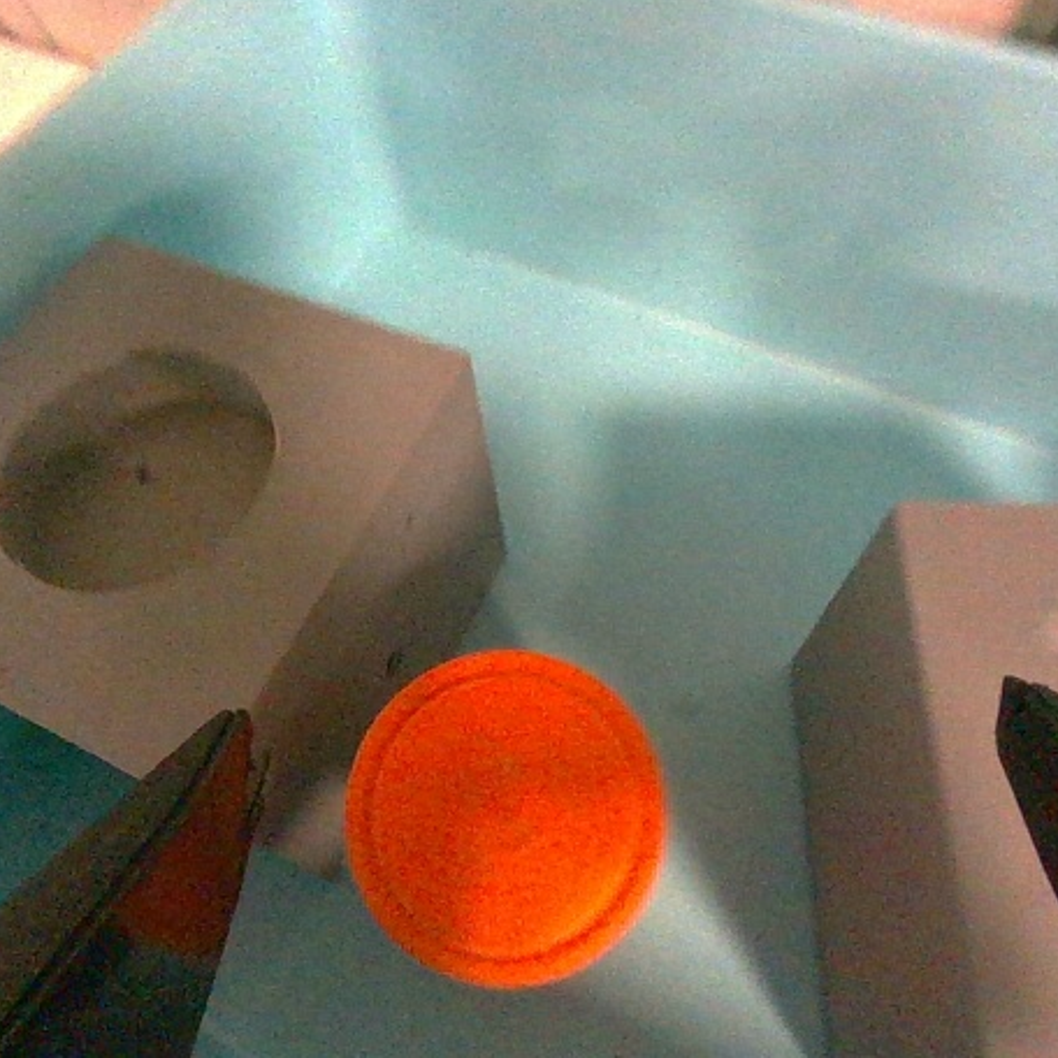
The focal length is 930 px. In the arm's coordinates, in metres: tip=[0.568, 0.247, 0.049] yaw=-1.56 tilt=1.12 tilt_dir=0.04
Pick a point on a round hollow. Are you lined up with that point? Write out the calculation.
Round hollow: at (138, 467)
Going straight down, the gripper lands at: (581, 805)
Error right in the image ≈ -0.082 m
Error up in the image ≈ 0.067 m
Image right, in the arm's axes = (cos(yaw), sin(yaw)) = (cos(-1.56), sin(-1.56)) = (0.011, -1.000)
Image up, in the arm's axes = (-sin(yaw), cos(yaw)) = (1.000, 0.011)
Move = error right × image right + error up × image up = -0.082 × (0.011, -1.000) + 0.067 × (1.000, 0.011) = (0.066, 0.083) m
New position = tip + move = (0.568, 0.247) + (0.066, 0.083) = (0.634, 0.330) m
Distance to move = √(0.066² + 0.083²) = 0.106 m
Lined up (within 0.02 m)? 0.106 ≥ 0.02, so no
